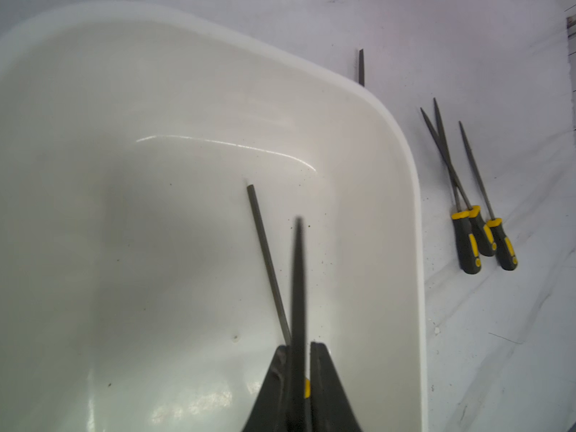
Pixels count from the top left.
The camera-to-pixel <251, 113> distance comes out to 6.1 inches.
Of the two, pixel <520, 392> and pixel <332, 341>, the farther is pixel <520, 392>.
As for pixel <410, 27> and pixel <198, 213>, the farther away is pixel <410, 27>.
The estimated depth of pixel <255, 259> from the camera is 6.0 inches.
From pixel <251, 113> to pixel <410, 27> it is 8.4 inches.
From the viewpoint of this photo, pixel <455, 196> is 10.4 inches away.
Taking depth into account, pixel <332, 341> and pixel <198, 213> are 5.0 inches apart.
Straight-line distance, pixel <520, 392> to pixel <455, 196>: 10.6 inches.
